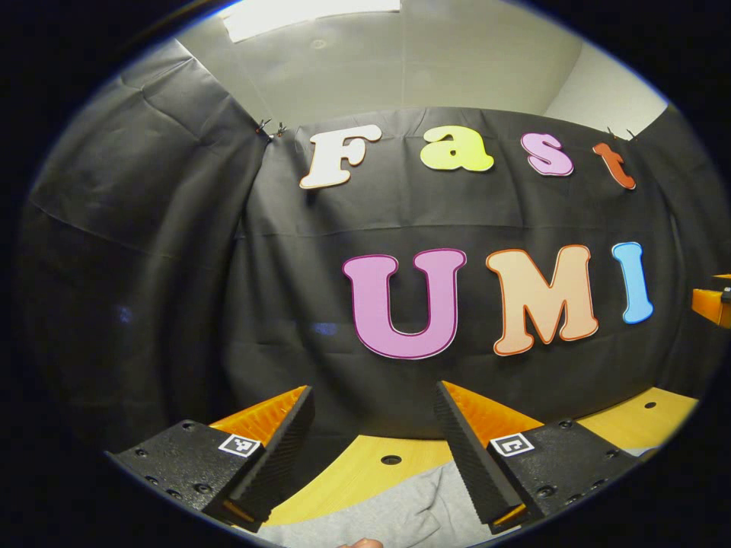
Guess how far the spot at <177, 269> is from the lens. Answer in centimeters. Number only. 51.9
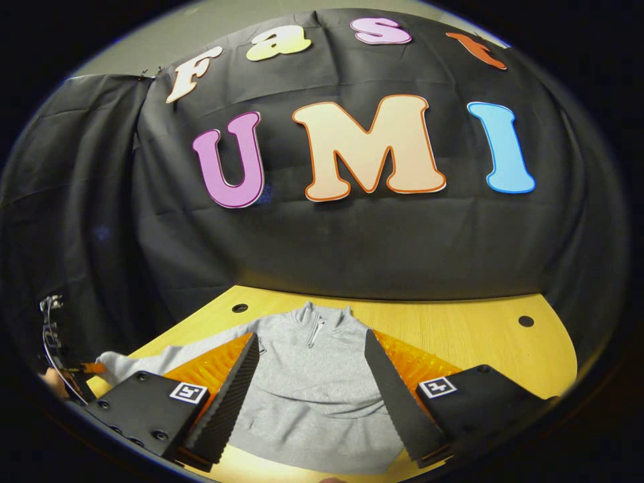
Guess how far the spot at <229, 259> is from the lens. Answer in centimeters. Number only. 74.0
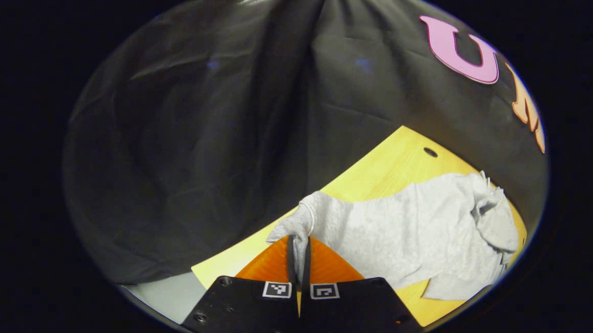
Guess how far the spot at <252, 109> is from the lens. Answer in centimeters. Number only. 49.1
